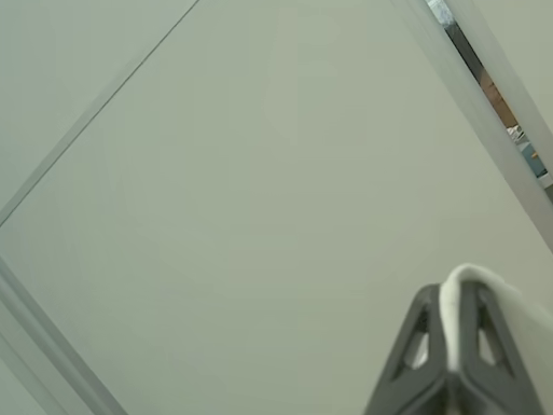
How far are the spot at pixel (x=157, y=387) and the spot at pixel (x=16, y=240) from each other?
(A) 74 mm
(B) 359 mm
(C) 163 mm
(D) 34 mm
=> (B)
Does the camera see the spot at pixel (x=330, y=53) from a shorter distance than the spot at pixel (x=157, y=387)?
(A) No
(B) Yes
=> (B)
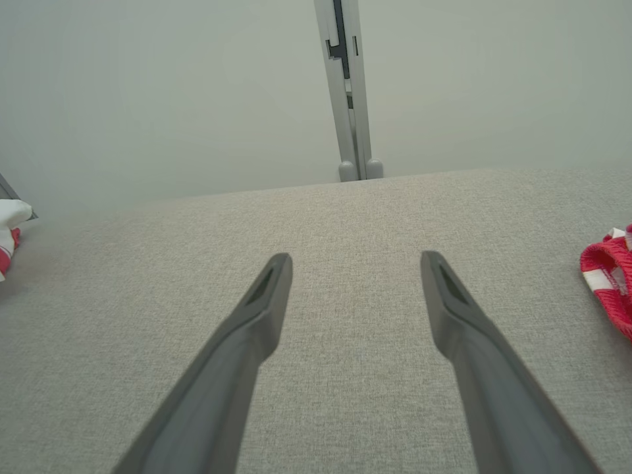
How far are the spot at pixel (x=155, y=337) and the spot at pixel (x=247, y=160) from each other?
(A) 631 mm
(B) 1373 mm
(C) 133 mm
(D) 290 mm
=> (A)
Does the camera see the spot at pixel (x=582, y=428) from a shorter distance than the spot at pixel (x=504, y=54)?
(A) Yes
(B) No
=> (A)
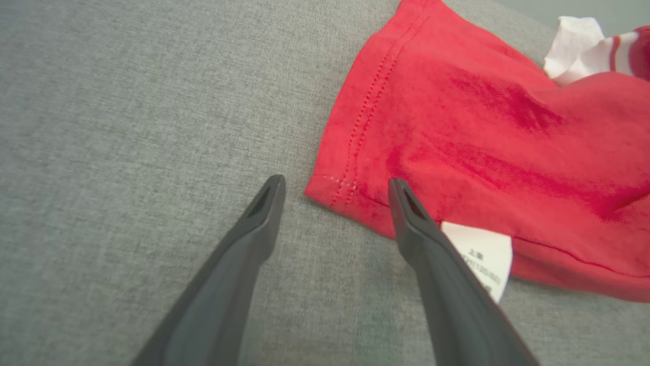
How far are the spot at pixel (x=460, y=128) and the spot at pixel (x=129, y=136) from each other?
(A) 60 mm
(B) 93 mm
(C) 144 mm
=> (C)
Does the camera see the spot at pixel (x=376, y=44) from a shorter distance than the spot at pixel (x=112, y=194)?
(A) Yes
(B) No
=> (B)
